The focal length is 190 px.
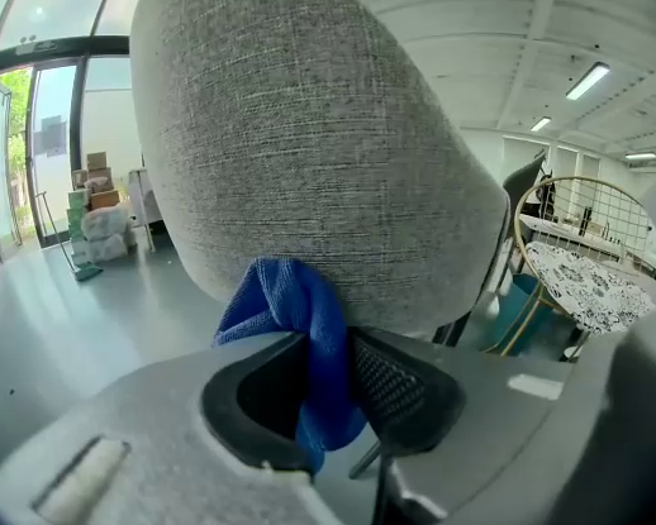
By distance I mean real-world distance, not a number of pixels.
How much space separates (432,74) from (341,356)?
13.893 feet

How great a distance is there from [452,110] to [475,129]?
0.919 metres

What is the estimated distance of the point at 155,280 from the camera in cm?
103.5

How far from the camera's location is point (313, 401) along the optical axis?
96 millimetres

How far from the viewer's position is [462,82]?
2.124 m

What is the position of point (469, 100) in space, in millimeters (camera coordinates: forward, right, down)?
(2617, 3026, -3273)

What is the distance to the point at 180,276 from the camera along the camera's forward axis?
1118 mm

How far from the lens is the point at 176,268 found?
1.186 meters

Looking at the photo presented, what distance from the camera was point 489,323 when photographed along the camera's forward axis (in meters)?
0.840

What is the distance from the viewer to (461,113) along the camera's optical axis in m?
3.242

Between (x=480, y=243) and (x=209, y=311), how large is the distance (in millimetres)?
1076

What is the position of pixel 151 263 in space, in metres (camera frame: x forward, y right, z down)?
(1.198, -1.395, 0.053)

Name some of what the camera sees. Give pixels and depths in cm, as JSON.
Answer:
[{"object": "blue cloth", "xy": [328, 353], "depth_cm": 9.1}]

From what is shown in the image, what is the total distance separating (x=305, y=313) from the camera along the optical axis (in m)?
0.096
